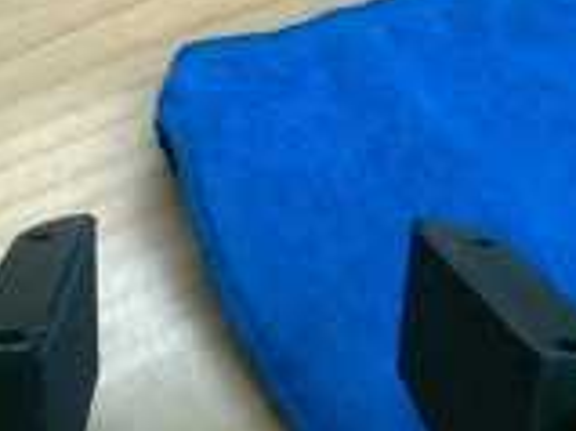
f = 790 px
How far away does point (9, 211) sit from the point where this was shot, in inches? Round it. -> 5in
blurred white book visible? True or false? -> false
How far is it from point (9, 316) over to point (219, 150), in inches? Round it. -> 3in
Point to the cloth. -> (179, 103)
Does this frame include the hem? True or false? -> true
